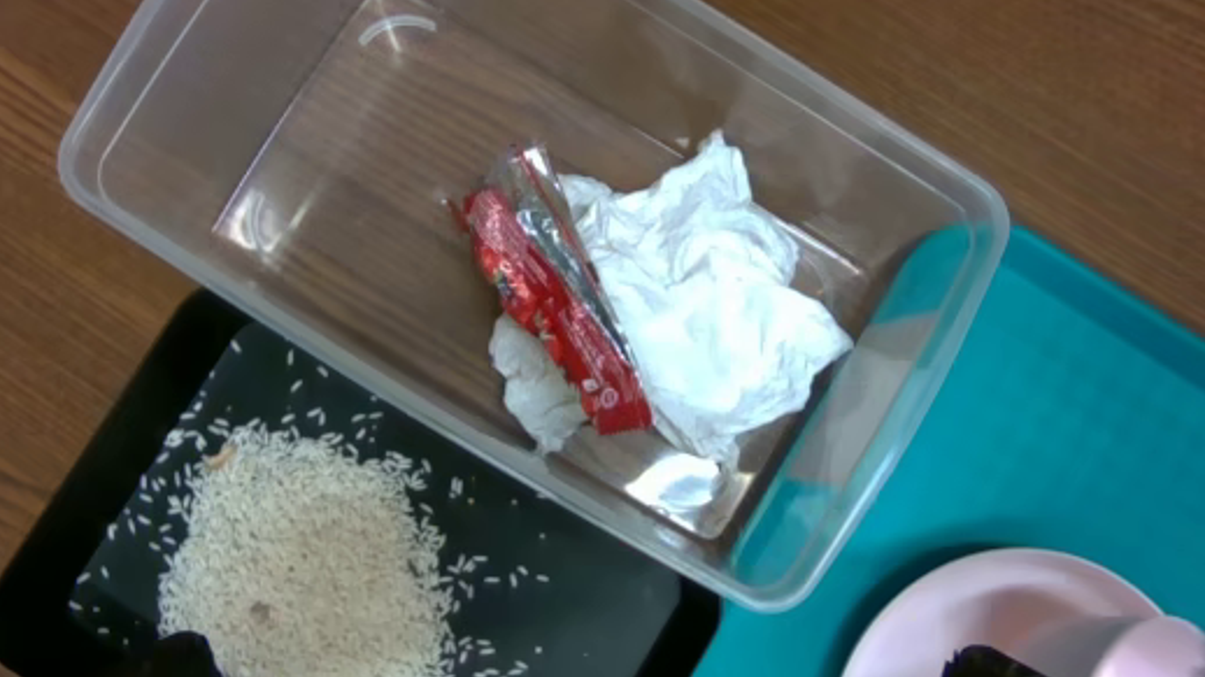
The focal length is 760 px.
Q: If the red wrapper is dragged toward the white tissue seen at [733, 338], which side of the red wrapper leads, left or right?
A: right
Q: Which side of the white tissue is the midpoint between the white tissue and the red wrapper, right or left?
A: left
Q: Suppose a robot must pull the pink plate seen at [996, 594], not push it, so it ends up further off-centre in the image. Which side of the pink plate seen at [996, 594] should the gripper hold, left or right?
A: right
